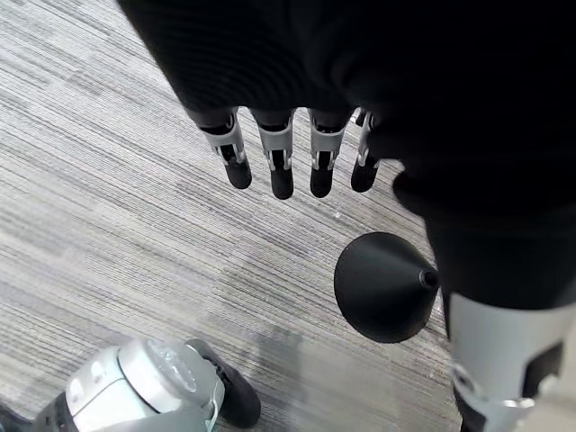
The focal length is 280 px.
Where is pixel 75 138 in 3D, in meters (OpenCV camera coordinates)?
(-0.390, -0.168, 0.503)

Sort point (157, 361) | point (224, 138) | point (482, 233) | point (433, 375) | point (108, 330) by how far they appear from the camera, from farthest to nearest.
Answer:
point (433, 375), point (108, 330), point (157, 361), point (224, 138), point (482, 233)

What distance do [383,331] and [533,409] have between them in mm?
473

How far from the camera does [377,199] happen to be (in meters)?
0.599

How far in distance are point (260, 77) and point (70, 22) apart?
73.5 centimetres

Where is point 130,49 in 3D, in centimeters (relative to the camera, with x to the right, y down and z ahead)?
(-32.1, -35.8, 55.2)

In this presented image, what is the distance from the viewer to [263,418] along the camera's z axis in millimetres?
471

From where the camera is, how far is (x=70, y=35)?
53.6cm

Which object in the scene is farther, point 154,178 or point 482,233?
point 154,178

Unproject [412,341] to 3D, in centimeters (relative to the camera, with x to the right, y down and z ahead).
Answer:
(22.9, 21.2, 54.7)

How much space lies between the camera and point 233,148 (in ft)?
0.466

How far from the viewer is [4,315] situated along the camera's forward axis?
0.422 meters

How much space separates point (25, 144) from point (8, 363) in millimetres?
356

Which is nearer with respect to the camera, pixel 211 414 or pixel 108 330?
pixel 211 414

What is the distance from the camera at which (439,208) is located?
0.217 feet

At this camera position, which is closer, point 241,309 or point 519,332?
point 519,332

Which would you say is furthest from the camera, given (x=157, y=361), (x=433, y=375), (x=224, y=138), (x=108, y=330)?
(x=433, y=375)

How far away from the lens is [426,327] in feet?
1.833

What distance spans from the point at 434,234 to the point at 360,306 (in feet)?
1.574

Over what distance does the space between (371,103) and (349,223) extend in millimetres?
522

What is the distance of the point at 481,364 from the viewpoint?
82mm

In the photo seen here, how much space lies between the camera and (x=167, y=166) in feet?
1.715

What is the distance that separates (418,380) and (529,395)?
0.537 meters
